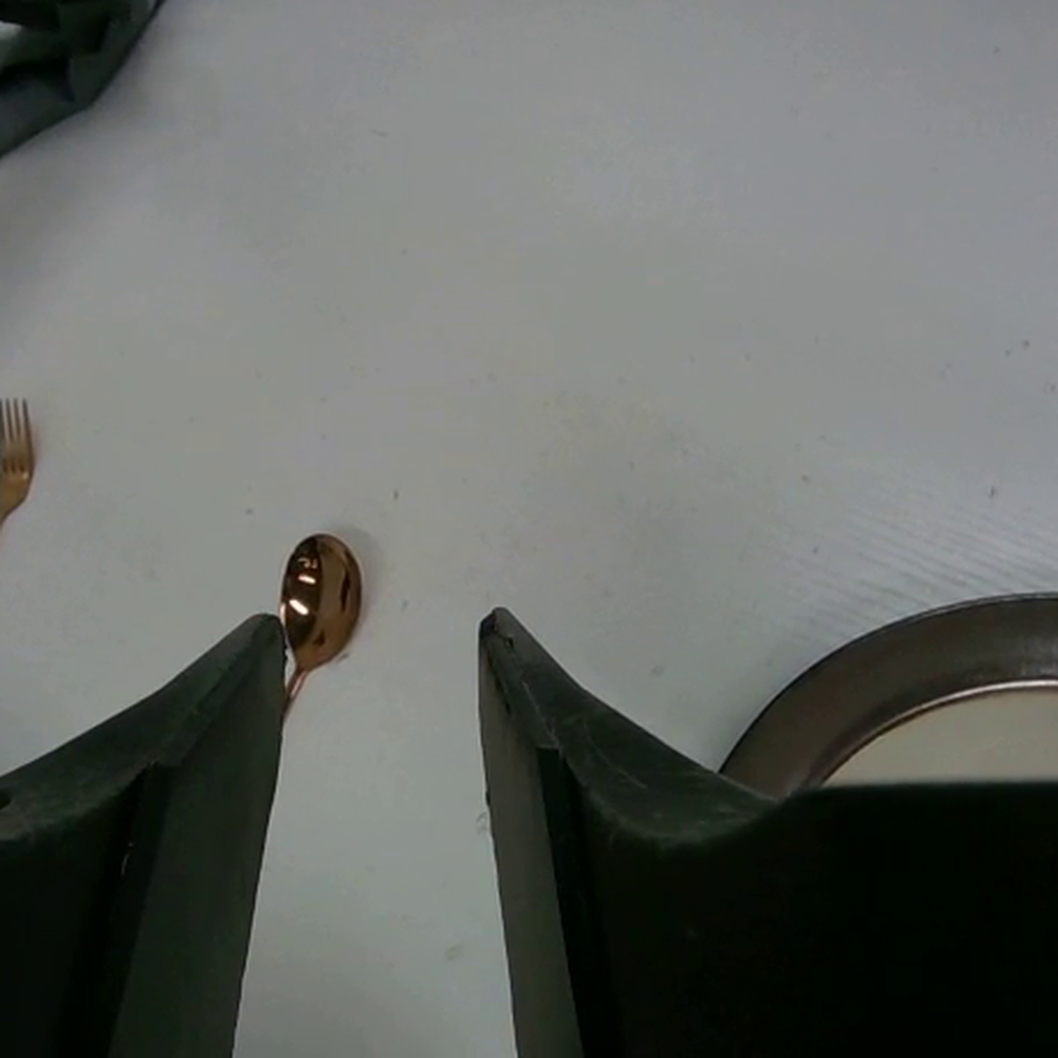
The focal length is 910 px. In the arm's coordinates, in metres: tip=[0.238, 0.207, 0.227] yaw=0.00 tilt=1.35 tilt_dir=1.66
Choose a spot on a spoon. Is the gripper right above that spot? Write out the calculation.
Spoon: pixel (323, 573)
Going straight down, the gripper lands at: (608, 804)
Gap right in the picture ~ -0.099 m
Gap up in the picture ~ 0.090 m
Picture right, in the arm's axes = (cos(yaw), sin(yaw)) = (cos(0.00), sin(0.00)) = (1.000, 0.000)
Picture up, in the arm's axes = (-sin(yaw), cos(yaw)) = (0.000, 1.000)
Move = gap right * picture right + gap up * picture up = -0.099 * (1.000, 0.000) + 0.090 * (0.000, 1.000) = (-0.099, 0.090) m
New position = tip + move = (0.238, 0.207) + (-0.099, 0.090) = (0.139, 0.297) m
Distance to move = sqrt((-0.099)**2 + 0.090**2) = 0.134 m
Lined up (within 0.02 m)? 0.134 >= 0.02, so no
